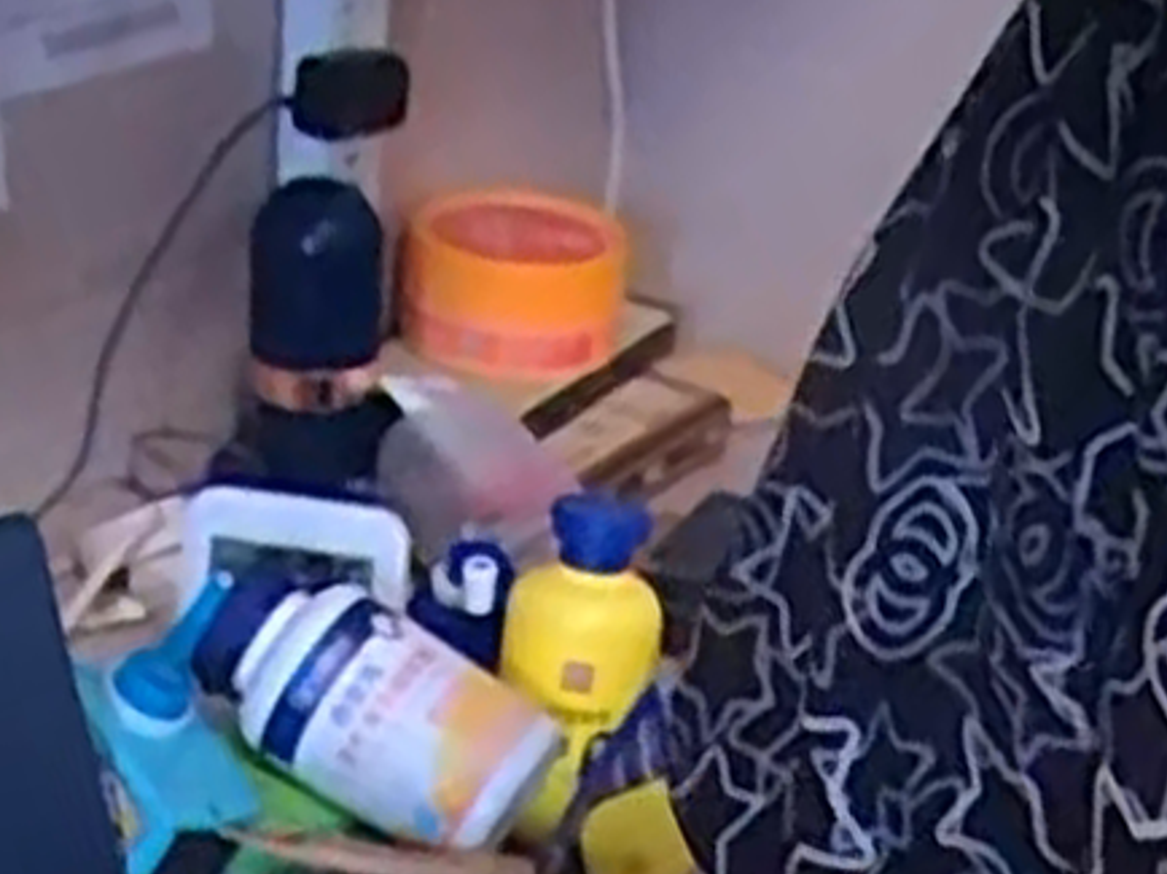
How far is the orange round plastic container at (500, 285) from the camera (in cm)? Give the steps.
Edges: (400, 285), (625, 285)
Physical size ≈ 11.7 cm
Apparent size = 625 - 400 = 225 px
Focal length ≈ 2040 px
Depth = focal length × physical size / apparent size = 2040 × 11.7 / 225 = 106.1 cm
